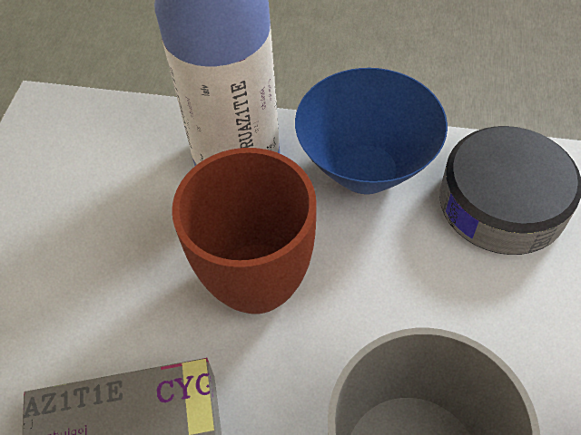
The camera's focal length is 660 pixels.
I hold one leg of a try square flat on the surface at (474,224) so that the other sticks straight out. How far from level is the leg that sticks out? 0 deg
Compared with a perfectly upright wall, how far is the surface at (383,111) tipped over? 29 deg
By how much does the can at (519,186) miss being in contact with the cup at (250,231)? 97 mm
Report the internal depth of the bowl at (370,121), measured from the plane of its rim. 49 mm
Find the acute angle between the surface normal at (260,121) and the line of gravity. 90 deg
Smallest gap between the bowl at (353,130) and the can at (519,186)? 13 mm
